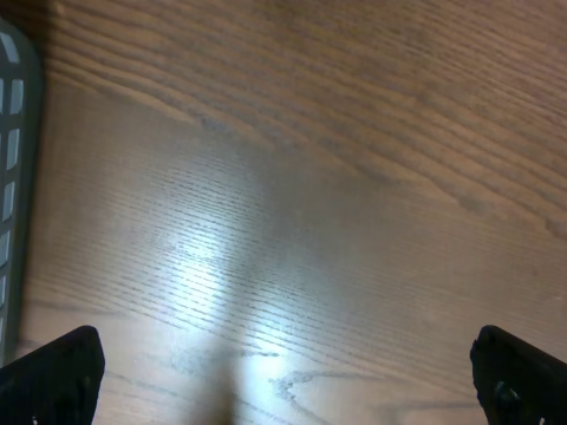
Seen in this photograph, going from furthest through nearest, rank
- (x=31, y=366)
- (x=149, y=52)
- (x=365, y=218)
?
(x=365, y=218) > (x=149, y=52) > (x=31, y=366)

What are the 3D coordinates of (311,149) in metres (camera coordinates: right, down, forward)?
(0.022, -0.050, 0.306)

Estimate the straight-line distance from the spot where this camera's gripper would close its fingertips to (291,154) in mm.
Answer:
226

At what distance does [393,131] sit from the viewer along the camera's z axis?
0.30 metres

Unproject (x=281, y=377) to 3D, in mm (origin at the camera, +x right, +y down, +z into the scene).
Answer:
(-2, 159, 368)

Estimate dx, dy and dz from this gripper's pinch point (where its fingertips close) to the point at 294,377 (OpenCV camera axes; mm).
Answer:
(12, 125, 274)

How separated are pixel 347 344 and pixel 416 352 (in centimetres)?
6.7

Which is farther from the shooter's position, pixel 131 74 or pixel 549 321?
pixel 549 321

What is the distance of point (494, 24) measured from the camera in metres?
0.28

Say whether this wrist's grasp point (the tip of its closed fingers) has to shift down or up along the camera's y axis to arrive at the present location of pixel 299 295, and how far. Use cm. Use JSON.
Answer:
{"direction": "down", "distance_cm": 4.1}

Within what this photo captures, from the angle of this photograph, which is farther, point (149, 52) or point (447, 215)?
point (447, 215)

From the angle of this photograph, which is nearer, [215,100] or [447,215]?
[215,100]

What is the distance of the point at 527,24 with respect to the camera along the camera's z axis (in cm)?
28.2

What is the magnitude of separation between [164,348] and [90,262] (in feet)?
0.34

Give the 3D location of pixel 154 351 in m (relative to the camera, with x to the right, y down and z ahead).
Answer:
(-0.121, 0.130, 0.356)

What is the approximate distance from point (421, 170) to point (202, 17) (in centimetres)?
20.5

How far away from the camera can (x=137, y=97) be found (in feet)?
0.95

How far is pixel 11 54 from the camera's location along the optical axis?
0.23 meters

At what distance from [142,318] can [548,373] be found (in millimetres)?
334

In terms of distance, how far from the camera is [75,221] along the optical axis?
0.32m

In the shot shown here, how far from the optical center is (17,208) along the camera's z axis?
0.28 meters

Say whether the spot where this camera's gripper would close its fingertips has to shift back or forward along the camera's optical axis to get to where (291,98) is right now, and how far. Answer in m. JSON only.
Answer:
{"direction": "forward", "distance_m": 0.199}

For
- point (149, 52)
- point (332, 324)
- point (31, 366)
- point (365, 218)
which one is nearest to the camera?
point (31, 366)

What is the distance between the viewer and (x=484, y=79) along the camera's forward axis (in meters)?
0.29

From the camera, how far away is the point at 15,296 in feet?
1.04

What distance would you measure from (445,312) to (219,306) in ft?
0.68

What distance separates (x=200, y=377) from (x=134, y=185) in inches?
7.58
